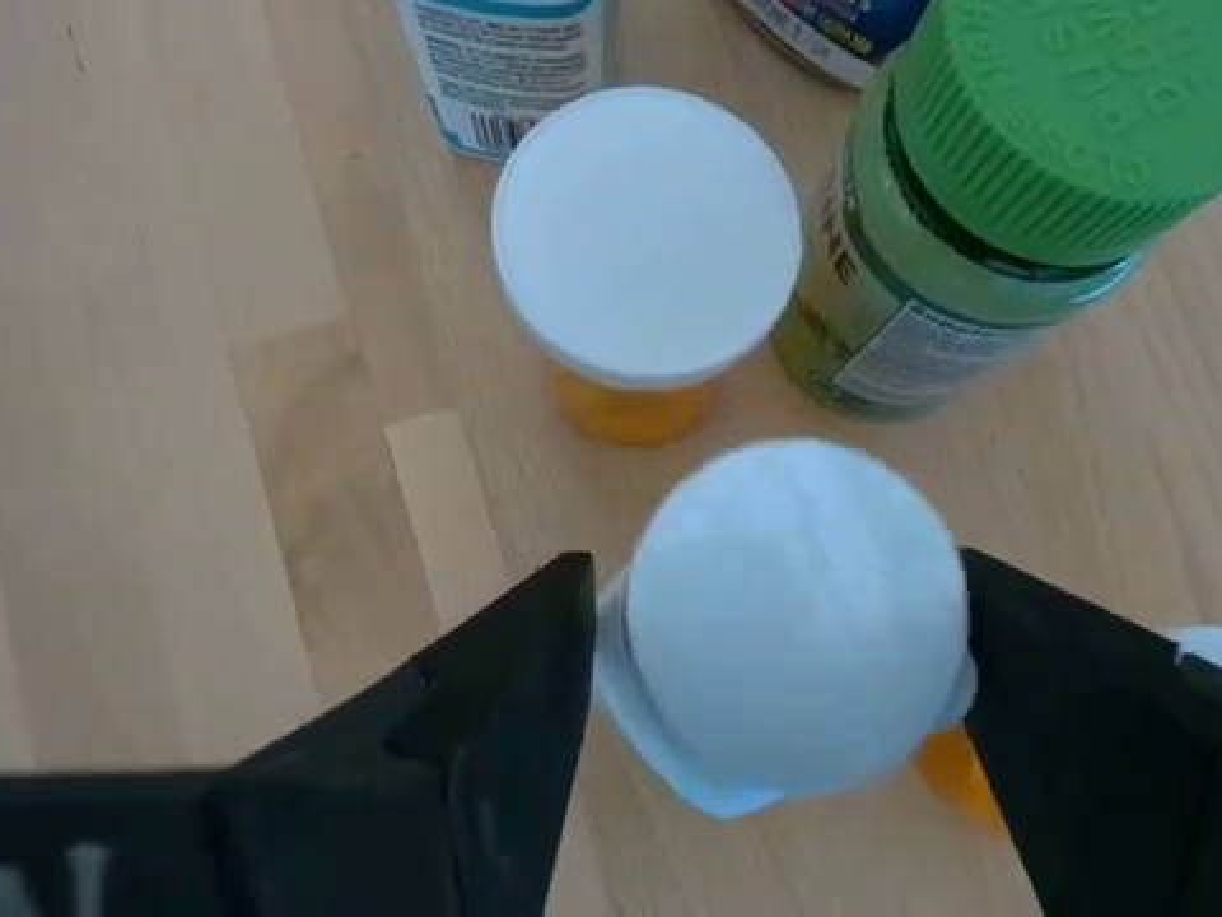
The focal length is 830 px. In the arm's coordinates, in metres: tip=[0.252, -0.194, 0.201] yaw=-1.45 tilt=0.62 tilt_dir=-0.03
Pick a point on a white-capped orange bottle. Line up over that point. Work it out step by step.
White-capped orange bottle: at (777, 625)
Where the gripper would land: (777, 595)
Offset right in the image ≈ -0.005 m
Offset up in the image ≈ -0.004 m
Image right, in the arm's axes = (cos(yaw), sin(yaw)) = (cos(-1.45), sin(-1.45)) = (0.121, -0.993)
Image up, in the arm's axes = (-sin(yaw), cos(yaw)) = (0.993, 0.121)
Move = offset right × image right + offset up × image up = -0.005 × (0.121, -0.993) + (-0.004) × (0.993, 0.121) = (-0.005, 0.004) m
Goal = tip + move = (0.252, -0.194) + (-0.005, 0.004) = (0.247, -0.190) m
Distance to move = √((-0.005)² + 0.004²) = 0.006 m
Lined up before the move (within 0.02 m)? 0.006 < 0.02, so yes
